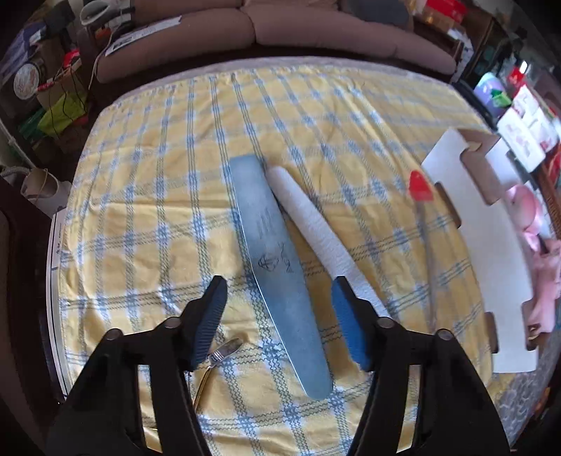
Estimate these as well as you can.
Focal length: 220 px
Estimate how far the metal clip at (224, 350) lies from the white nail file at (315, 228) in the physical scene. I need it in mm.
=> 101 millimeters.
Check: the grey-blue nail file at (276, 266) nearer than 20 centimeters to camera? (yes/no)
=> Yes.
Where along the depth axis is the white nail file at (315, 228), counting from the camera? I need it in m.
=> 0.147 meters.
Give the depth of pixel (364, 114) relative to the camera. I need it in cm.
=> 21.2 centimeters.
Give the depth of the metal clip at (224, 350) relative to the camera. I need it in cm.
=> 11.4 centimeters.
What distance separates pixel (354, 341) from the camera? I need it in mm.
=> 77 millimeters.
